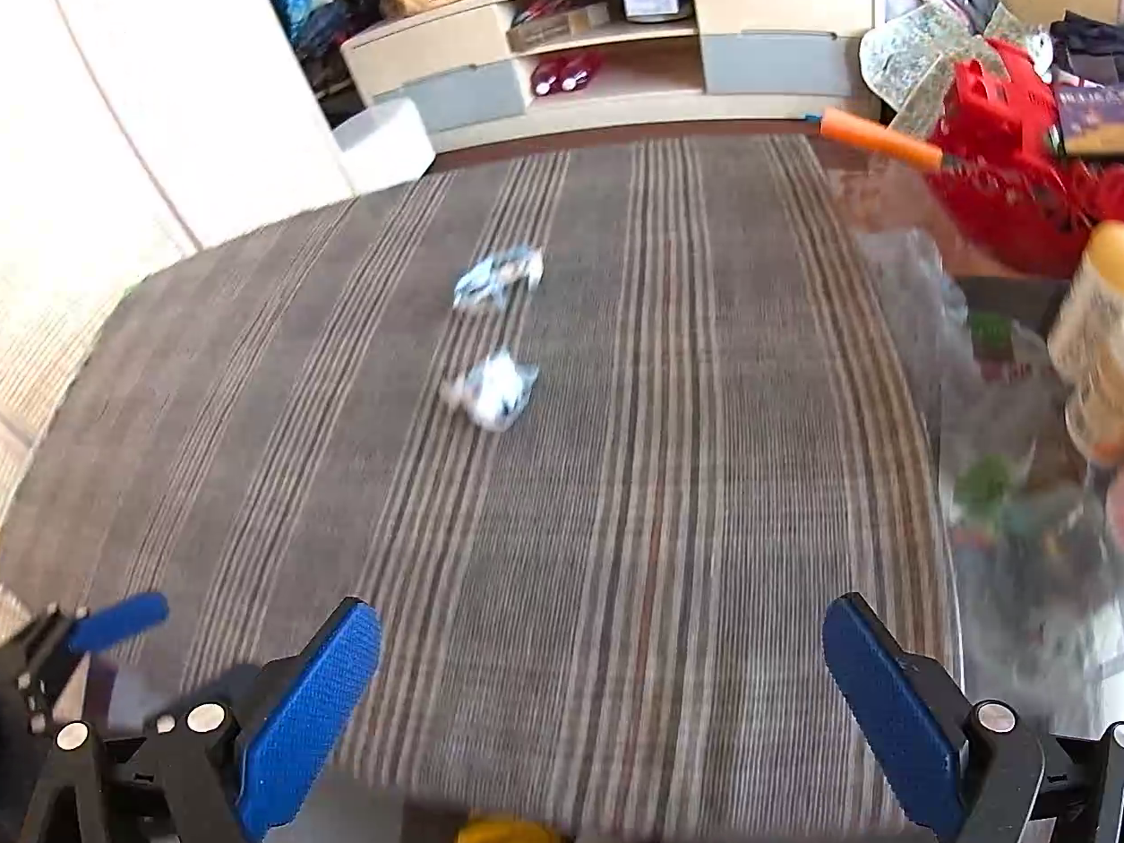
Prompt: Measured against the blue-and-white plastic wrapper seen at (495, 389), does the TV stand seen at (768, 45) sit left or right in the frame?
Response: right

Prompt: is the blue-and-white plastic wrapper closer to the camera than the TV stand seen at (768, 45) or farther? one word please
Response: closer

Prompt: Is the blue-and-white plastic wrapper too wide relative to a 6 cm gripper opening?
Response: no

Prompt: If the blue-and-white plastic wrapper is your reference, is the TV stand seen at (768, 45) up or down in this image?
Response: up

